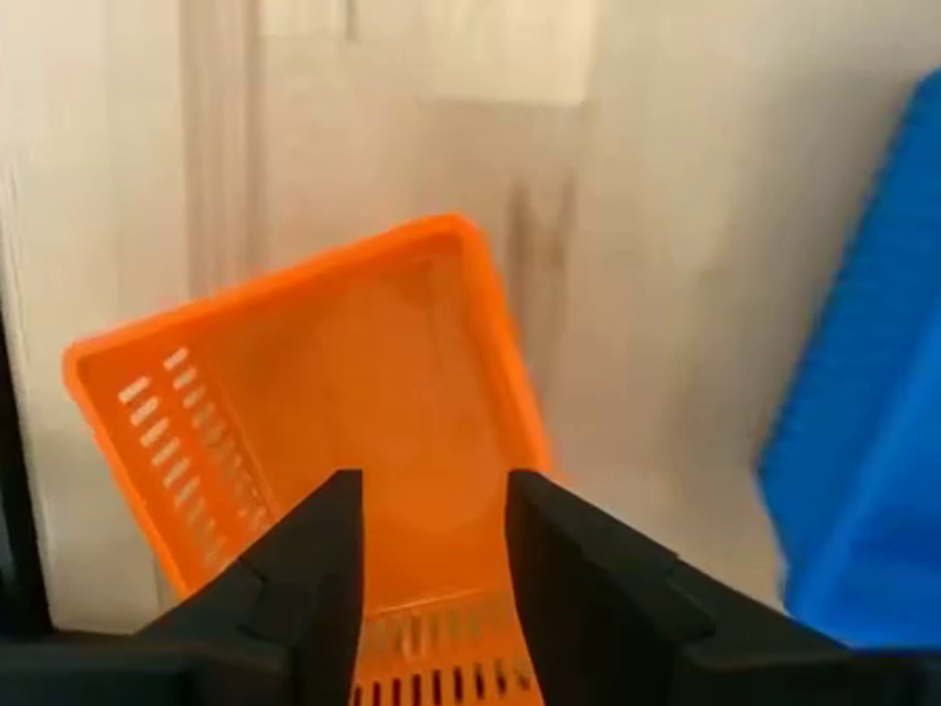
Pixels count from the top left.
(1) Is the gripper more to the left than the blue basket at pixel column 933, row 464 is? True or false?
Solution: True.
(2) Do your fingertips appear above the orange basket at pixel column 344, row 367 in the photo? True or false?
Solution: False.
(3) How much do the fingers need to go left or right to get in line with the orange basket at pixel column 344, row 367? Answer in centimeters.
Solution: 2.2 cm left.
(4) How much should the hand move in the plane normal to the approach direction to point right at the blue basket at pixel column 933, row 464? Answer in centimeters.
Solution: 16.3 cm right, 4.3 cm down.
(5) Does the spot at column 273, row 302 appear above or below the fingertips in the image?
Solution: Above.
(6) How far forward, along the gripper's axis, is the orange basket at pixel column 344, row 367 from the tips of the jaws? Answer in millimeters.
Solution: 107 mm.
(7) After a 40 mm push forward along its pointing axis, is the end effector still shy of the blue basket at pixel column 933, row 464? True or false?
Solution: True.
